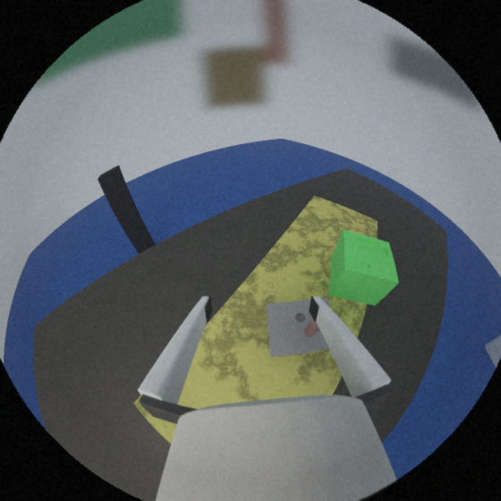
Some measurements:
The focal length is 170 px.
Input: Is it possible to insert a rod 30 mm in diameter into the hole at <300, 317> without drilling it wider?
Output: No.
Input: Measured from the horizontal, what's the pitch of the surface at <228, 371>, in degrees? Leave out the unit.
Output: 0
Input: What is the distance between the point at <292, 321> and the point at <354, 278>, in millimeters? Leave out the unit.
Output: 104
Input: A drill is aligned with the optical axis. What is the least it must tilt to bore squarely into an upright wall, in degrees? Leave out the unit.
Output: 47
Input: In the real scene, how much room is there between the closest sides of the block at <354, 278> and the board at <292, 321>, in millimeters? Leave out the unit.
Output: 11
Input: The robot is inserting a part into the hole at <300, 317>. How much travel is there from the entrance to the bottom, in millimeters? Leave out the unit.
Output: 6
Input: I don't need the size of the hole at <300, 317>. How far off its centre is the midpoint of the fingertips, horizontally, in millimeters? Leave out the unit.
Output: 56
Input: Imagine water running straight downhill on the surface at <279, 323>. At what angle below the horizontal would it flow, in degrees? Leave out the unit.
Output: 0
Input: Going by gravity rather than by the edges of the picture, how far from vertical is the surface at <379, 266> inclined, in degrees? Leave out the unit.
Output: 90
